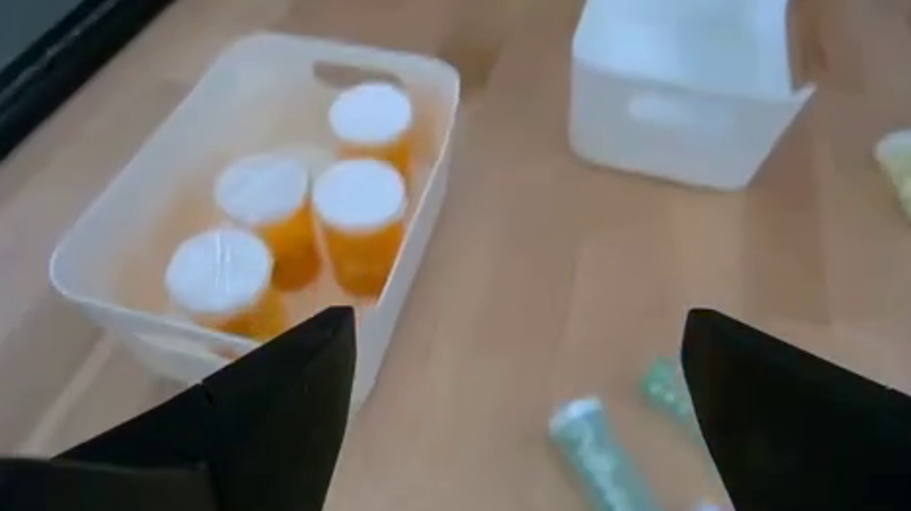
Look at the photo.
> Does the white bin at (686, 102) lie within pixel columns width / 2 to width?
Yes.
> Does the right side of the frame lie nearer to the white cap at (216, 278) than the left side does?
No.
